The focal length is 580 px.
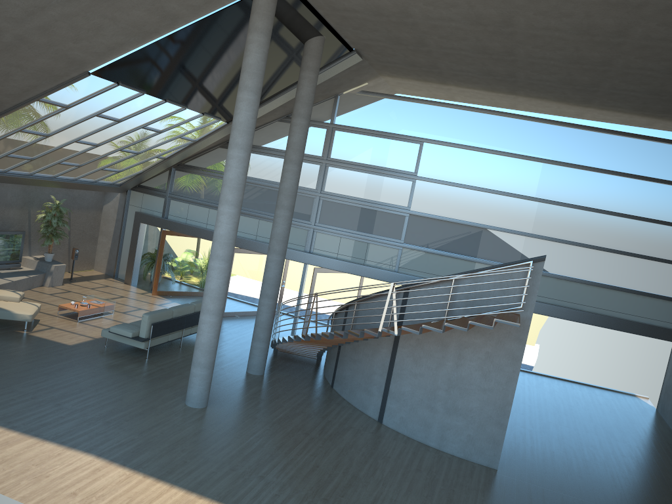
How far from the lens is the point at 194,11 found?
9.21 m

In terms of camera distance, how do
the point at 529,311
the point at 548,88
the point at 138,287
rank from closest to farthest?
1. the point at 529,311
2. the point at 548,88
3. the point at 138,287

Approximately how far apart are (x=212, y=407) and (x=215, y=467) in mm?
2082

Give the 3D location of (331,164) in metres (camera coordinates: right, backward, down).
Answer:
(-0.11, -15.47, -2.33)

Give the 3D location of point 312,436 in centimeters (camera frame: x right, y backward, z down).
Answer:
(-38, -959, 303)

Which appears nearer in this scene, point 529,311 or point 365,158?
point 529,311

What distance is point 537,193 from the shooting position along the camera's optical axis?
14.5 meters

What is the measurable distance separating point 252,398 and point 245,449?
205 cm

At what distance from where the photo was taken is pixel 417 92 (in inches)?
636

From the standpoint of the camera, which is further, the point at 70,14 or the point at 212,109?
the point at 212,109

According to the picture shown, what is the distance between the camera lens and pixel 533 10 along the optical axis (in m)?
8.49

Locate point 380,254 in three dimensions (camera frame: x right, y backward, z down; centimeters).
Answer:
(116, -1528, 6)

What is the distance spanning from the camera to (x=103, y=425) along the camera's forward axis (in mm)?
8571

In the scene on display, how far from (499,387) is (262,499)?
14.2ft

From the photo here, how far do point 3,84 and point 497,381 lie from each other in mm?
9603

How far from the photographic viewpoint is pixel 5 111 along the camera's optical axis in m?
10.7

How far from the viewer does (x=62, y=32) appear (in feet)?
28.6

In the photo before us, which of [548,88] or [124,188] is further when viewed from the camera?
[124,188]

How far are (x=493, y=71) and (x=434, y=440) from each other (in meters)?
7.60

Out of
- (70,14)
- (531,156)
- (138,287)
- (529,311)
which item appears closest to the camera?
(70,14)

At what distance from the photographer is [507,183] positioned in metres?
14.6

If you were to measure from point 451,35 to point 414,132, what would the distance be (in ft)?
15.2

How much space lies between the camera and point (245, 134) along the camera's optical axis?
9374mm
